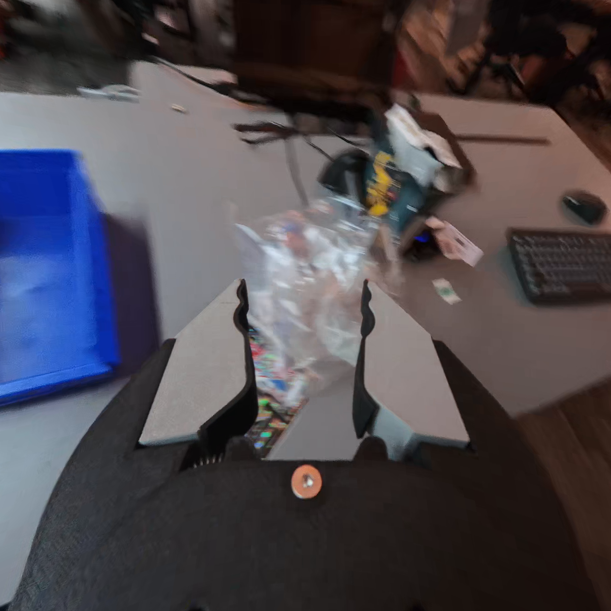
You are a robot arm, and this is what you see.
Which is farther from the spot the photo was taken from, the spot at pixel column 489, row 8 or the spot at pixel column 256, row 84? The spot at pixel column 489, row 8.
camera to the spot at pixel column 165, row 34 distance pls ~1.66 m.
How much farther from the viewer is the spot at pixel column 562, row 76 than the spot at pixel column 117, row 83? ~1.01 m.
